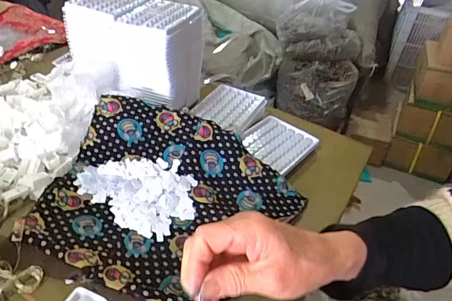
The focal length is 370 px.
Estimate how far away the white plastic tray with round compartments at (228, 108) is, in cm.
61.9
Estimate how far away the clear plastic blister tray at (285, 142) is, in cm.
57.6
